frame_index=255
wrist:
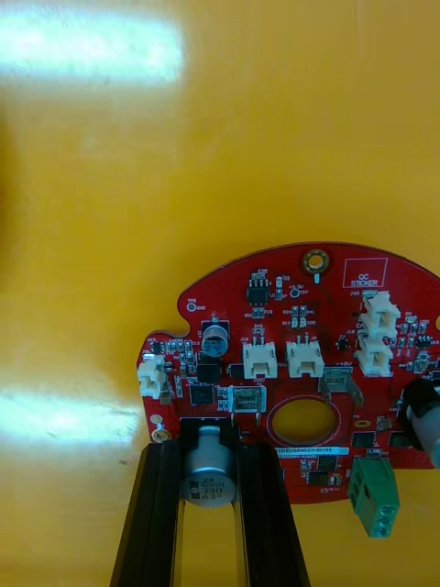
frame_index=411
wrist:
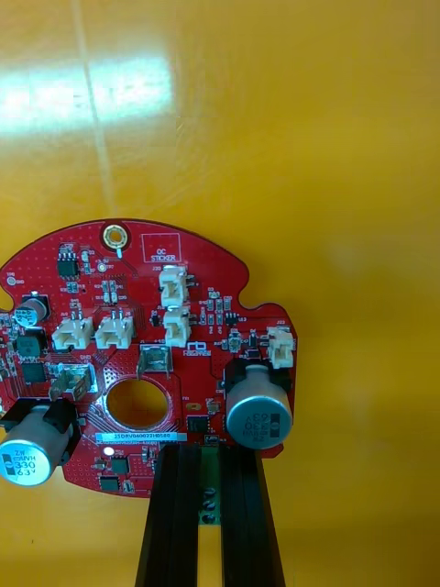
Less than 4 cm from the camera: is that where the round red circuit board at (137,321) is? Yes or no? no
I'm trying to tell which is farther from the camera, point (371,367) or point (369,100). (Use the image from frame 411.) Point (371,367) is the more distant one.
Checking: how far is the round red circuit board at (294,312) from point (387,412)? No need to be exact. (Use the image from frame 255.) The distance is about 4 cm.
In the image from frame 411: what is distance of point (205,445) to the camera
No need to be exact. Looks like 11 cm.
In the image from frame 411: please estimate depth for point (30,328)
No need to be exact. Roughly 10 cm.
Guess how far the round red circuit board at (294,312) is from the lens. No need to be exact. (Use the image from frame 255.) It's roughly 9 cm from the lens.
